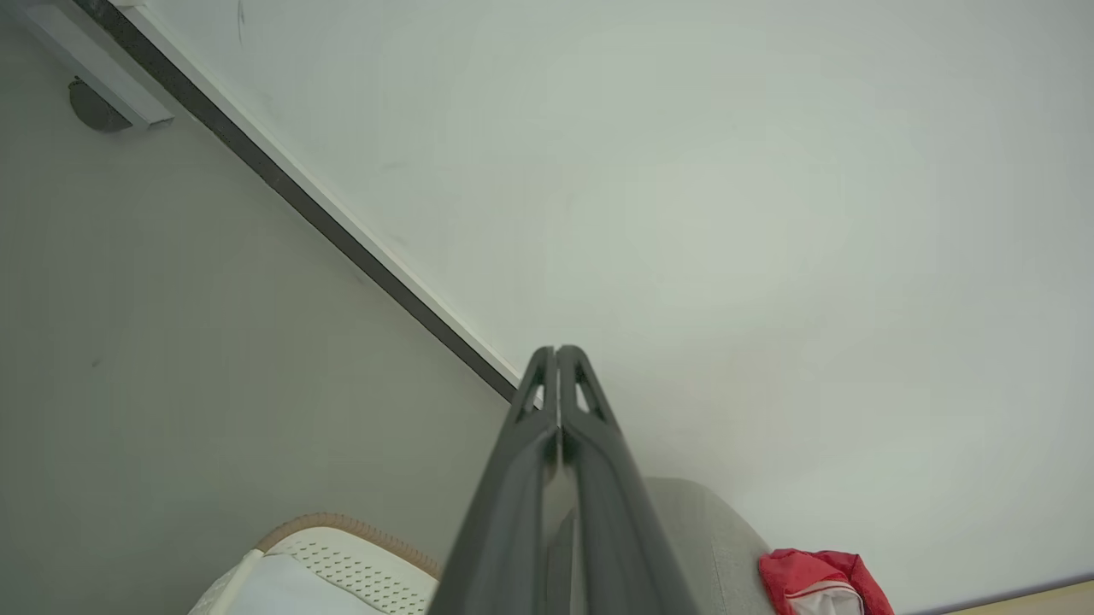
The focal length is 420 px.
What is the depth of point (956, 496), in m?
0.968
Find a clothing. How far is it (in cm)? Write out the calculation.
Pixel: (816, 581)
Opposite edges: (761, 581), (874, 581)
Size in pixels = 874 − 761 = 113 px
Real size ≈ 14.6 cm
Depth = focal length × real size / size in pixels = 420 × 14.6 / 113 = 54.3 cm
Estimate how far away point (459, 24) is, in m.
0.522
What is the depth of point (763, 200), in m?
0.616
